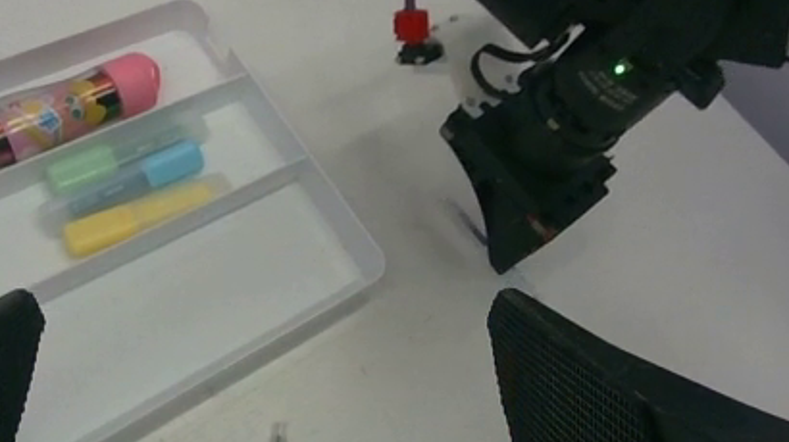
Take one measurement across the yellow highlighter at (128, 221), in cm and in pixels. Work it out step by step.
Real size ≈ 11.6 cm
Endpoints: (66, 243), (228, 186)
Size in the image = √((228 - 66)² + (243 - 186)²) = 172 px
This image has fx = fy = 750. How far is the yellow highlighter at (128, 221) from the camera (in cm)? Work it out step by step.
Depth = focal length · real size / size in the image = 750 · 11.6 / 172 = 50.6 cm
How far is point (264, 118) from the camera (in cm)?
56.0
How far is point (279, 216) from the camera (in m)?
0.538
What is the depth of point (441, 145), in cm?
60.2
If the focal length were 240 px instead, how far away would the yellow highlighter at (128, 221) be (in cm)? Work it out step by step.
Depth = focal length · real size / size in the image = 240 · 11.6 / 172 = 16.2 cm
